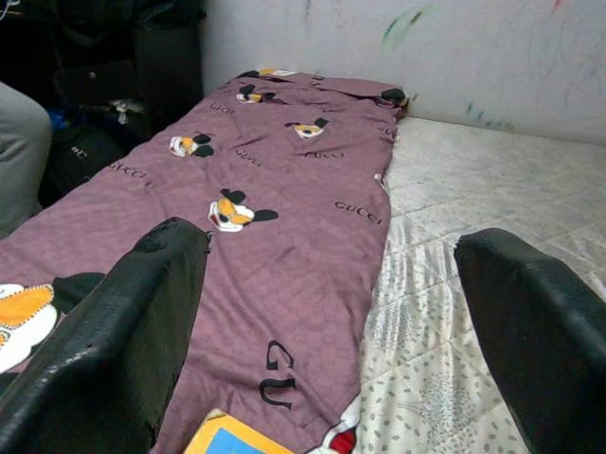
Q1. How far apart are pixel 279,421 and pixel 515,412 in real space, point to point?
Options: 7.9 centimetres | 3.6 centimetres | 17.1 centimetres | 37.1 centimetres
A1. 37.1 centimetres

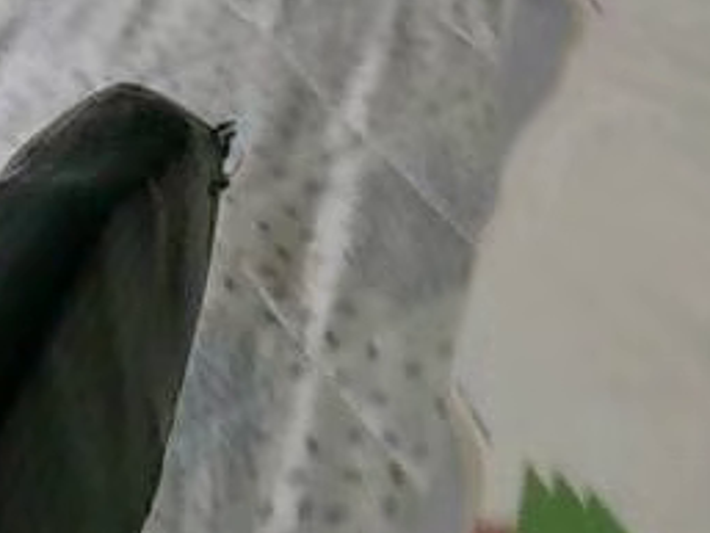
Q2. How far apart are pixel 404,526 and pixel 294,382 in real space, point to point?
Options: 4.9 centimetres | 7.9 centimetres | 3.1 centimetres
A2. 7.9 centimetres

